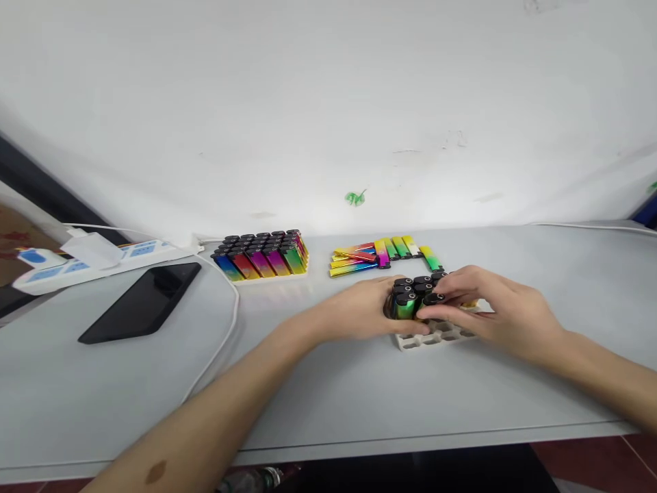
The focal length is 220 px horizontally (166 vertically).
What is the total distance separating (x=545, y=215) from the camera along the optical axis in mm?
382

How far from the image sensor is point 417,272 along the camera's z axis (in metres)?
0.331

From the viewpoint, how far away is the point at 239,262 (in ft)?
1.142

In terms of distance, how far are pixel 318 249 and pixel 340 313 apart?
0.261m

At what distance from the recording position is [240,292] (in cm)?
36.8

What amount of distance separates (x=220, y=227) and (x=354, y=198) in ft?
0.957

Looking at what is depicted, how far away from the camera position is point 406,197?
40.6cm

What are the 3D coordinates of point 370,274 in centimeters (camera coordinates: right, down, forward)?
(6.9, 6.1, 34.8)

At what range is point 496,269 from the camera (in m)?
0.442

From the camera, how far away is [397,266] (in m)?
0.354

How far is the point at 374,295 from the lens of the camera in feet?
0.737

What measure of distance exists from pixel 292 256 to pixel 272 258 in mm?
28

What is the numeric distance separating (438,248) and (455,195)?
16.3cm

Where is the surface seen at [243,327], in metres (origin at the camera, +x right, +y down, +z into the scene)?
(-0.102, 0.134, 0.301)

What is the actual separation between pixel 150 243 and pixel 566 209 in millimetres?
856

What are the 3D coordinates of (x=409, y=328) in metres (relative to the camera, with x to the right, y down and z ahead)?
(0.085, 0.114, 0.215)

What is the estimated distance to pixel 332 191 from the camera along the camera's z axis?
16.91 inches

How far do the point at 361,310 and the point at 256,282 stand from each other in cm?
22.1
